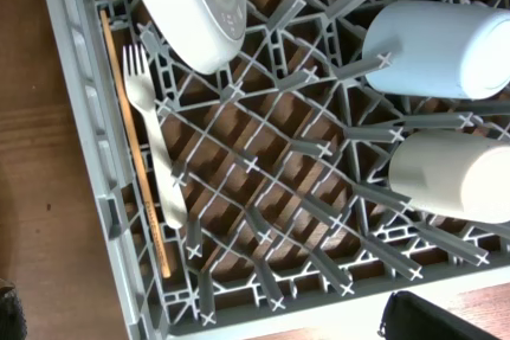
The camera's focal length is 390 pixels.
How far are the tips of the gripper jaws from the white bowl at pixel <189, 4>? approximately 15.0 cm
whats the distance gripper tips -> the thin wooden stick at pixel <137, 159> approximately 25.3 cm
